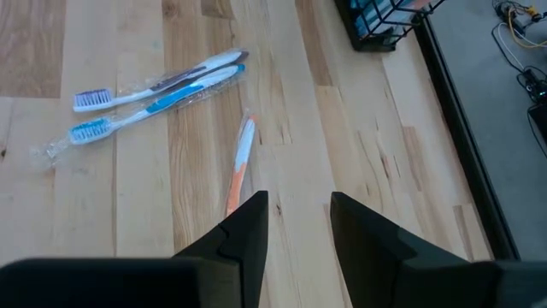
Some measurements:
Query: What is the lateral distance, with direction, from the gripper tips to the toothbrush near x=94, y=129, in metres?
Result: Around 0.160 m left.
